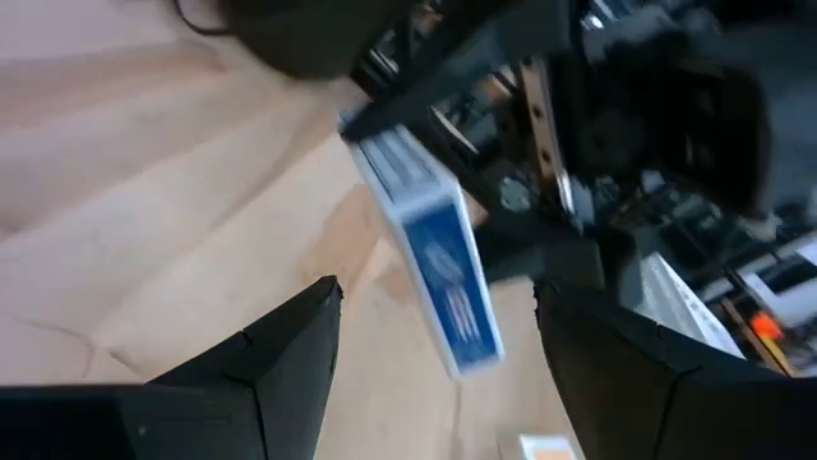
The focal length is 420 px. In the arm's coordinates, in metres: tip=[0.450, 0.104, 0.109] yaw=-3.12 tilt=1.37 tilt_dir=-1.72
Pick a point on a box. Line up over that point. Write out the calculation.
Box: pixel (434, 261)
Spot straight below the gripper: (446, 298)
Gap right in the picture ≈ -0.010 m
Gap up in the picture ≈ 0.001 m
Picture right, in the arm's axes = (cos(yaw), sin(yaw)) = (cos(-3.12), sin(-3.12)) = (-1.000, -0.022)
Picture up, in the arm's axes = (-sin(yaw), cos(yaw)) = (0.022, -1.000)
Move = gap right × picture right + gap up × picture up = -0.010 × (-1.000, -0.022) + 0.001 × (0.022, -1.000) = (0.010, -0.001) m
Goal = tip + move = (0.450, 0.104) + (0.010, -0.001) = (0.460, 0.103) m
Distance to move = √(0.010² + (-0.001)²) = 0.010 m
Lined up already (within 0.02 m)? 0.010 < 0.02, so yes
